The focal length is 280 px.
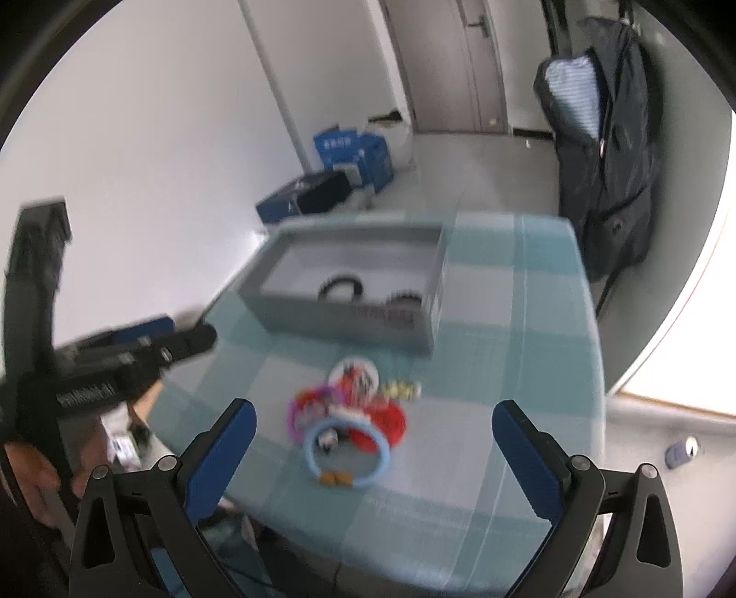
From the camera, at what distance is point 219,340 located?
300 millimetres

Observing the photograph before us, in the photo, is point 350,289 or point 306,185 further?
point 306,185

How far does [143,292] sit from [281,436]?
90.7cm

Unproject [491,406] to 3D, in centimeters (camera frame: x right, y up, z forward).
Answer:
(8.3, -6.3, 18.4)

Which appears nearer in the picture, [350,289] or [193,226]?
[350,289]

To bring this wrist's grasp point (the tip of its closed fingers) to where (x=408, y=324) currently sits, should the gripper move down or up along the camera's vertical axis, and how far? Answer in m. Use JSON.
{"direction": "up", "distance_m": 0.033}

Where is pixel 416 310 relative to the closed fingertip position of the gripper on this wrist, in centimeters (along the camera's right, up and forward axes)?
(2.5, 4.2, 5.4)

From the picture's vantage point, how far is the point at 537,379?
0.606ft

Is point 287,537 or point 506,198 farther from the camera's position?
point 506,198

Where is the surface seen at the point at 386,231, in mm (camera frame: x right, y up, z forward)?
(10, 82, 259)

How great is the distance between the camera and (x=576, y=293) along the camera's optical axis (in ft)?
0.718

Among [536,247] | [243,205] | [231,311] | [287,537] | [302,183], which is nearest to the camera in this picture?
[287,537]

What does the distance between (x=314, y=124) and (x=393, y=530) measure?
1.640m

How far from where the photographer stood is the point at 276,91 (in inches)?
37.72

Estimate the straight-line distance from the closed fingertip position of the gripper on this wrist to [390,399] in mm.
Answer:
84

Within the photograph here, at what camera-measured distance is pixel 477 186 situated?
1.241m

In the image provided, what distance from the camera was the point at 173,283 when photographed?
2.730 feet

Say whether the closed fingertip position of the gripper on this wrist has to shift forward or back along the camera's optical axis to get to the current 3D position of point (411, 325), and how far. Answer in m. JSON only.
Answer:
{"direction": "forward", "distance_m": 0.069}

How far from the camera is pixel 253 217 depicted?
42.58 inches

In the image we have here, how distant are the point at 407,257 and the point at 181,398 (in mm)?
291

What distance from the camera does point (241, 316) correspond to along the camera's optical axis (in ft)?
1.036

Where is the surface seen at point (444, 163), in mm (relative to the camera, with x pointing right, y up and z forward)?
(417, 938, 1503)

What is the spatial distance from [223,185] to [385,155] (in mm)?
852

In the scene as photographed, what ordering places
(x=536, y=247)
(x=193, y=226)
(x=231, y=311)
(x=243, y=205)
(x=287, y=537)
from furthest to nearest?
(x=243, y=205) > (x=193, y=226) > (x=231, y=311) > (x=536, y=247) > (x=287, y=537)

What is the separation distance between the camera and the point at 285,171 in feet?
3.817

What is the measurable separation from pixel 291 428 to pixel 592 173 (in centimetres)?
50.7

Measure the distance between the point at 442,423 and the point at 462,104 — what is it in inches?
98.44
